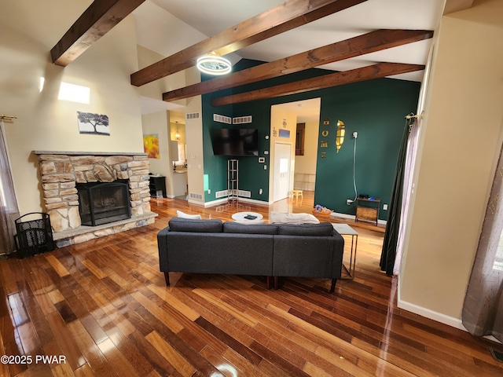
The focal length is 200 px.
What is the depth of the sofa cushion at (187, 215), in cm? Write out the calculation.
Endpoints: (176, 213), (201, 218)
Physical size ≈ 33.0 cm
Apparent size = √((201 - 176)² + (218 - 213)²) = 25 px
Depth = focal length × physical size / apparent size = 200 × 33.0 / 25 = 264.0 cm
